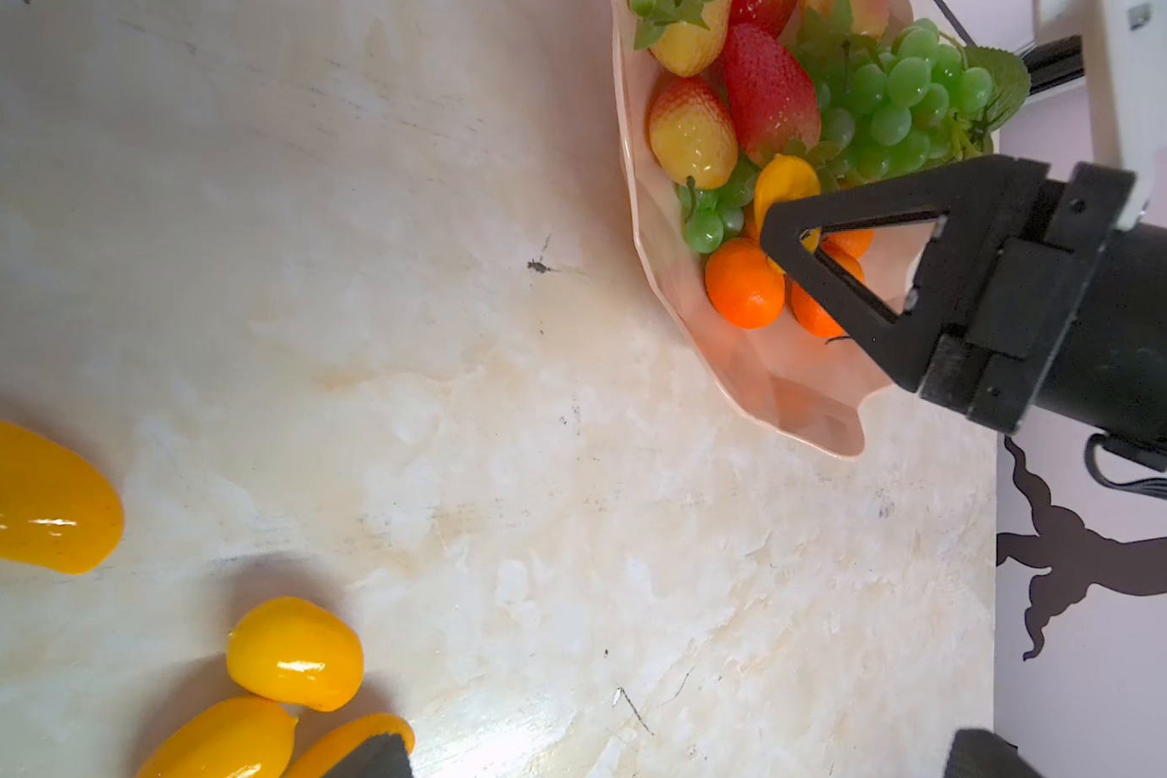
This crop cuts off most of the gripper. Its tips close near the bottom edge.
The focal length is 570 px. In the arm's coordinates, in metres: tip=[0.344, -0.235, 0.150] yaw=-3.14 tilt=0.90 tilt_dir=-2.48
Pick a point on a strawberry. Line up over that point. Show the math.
Strawberry: at (769, 86)
Going straight down, the gripper lands at: (387, 620)
Gap right in the picture ≈ 0.124 m
Gap up in the picture ≈ 0.195 m
Picture right, in the arm's axes = (cos(yaw), sin(yaw)) = (cos(-3.14), sin(-3.14)) = (-1.000, -0.002)
Picture up, in the arm's axes = (-sin(yaw), cos(yaw)) = (0.002, -1.000)
Move = gap right × picture right + gap up × picture up = 0.124 × (-1.000, -0.002) + 0.195 × (0.002, -1.000) = (-0.124, -0.195) m
Target = tip + move = (0.344, -0.235) + (-0.124, -0.195) = (0.220, -0.430) m
Length of the move = √((-0.124)² + (-0.195)²) = 0.231 m
Lined up before the move (within 0.02 m)? 0.231 ≥ 0.02, so no
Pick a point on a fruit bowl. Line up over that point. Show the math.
Fruit bowl: at (798, 380)
Going straight down, the gripper lands at: (387, 620)
Gap right in the picture ≈ 0.191 m
Gap up in the picture ≈ 0.091 m
Picture right, in the arm's axes = (cos(yaw), sin(yaw)) = (cos(-3.14), sin(-3.14)) = (-1.000, -0.002)
Picture up, in the arm's axes = (-sin(yaw), cos(yaw)) = (0.002, -1.000)
Move = gap right × picture right + gap up × picture up = 0.191 × (-1.000, -0.002) + 0.091 × (0.002, -1.000) = (-0.191, -0.091) m
Target = tip + move = (0.344, -0.235) + (-0.191, -0.091) = (0.153, -0.326) m
Length of the move = √((-0.191)² + (-0.091)²) = 0.212 m
Lined up before the move (within 0.02 m)? 0.212 ≥ 0.02, so no
